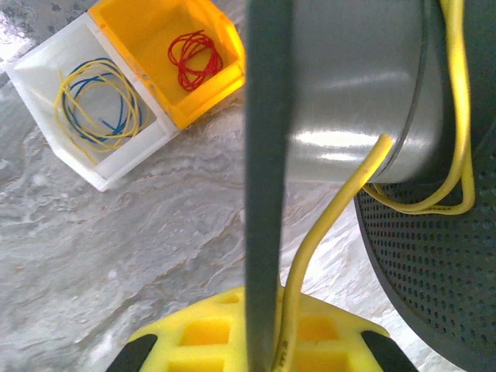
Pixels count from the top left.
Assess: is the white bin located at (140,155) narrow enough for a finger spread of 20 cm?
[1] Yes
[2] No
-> 1
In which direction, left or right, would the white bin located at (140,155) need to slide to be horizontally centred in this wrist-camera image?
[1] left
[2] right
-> 2
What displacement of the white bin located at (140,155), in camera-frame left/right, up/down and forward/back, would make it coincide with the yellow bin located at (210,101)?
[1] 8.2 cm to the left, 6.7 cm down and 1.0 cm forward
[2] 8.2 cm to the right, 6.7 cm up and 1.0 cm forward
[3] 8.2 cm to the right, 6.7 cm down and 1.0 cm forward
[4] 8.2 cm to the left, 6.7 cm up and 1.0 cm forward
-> 2
